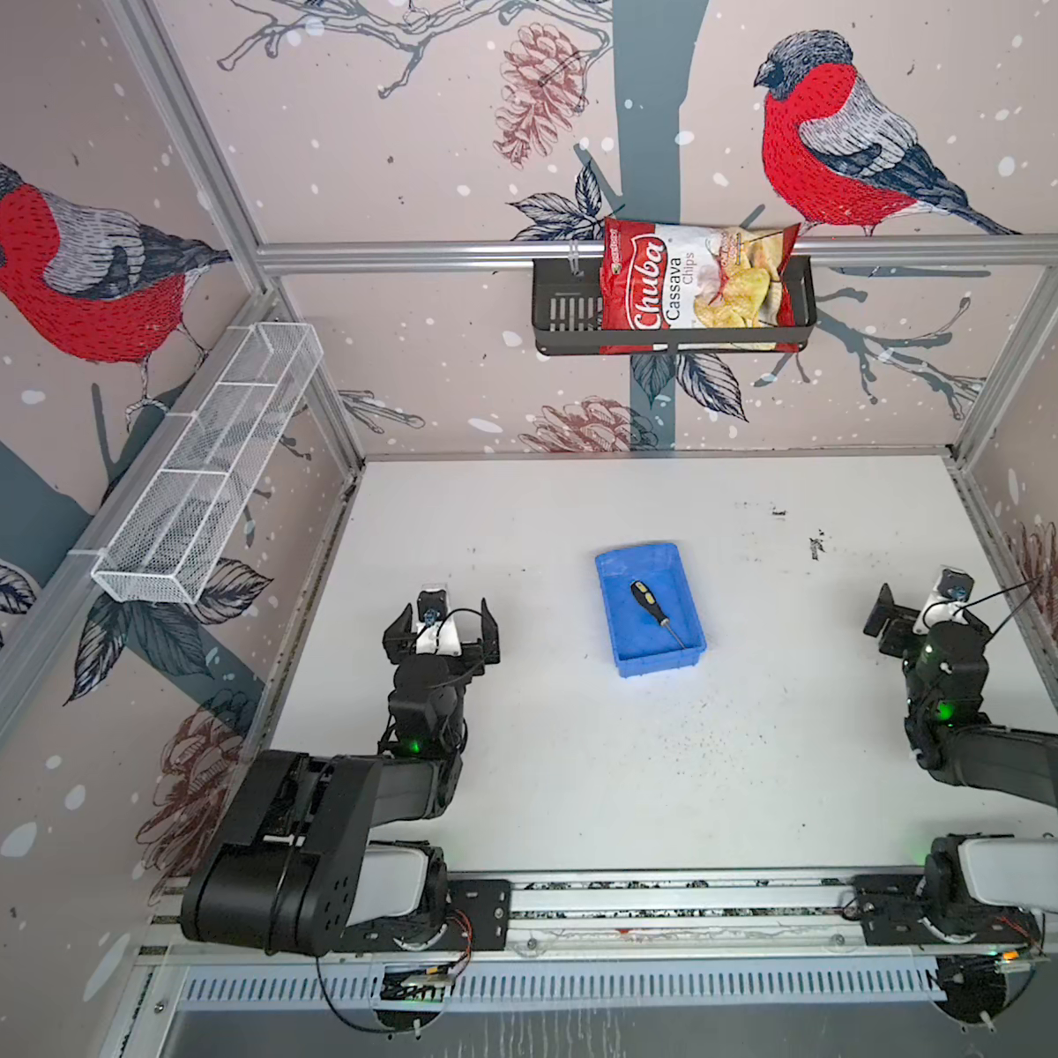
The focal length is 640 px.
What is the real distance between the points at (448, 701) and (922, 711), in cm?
52.0
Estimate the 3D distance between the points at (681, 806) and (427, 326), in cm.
83.2
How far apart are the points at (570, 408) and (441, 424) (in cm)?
25.1
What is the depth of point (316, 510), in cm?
117.7
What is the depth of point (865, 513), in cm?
115.4
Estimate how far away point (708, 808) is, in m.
0.835
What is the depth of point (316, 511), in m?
1.180
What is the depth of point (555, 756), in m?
0.879
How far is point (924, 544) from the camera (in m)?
1.104
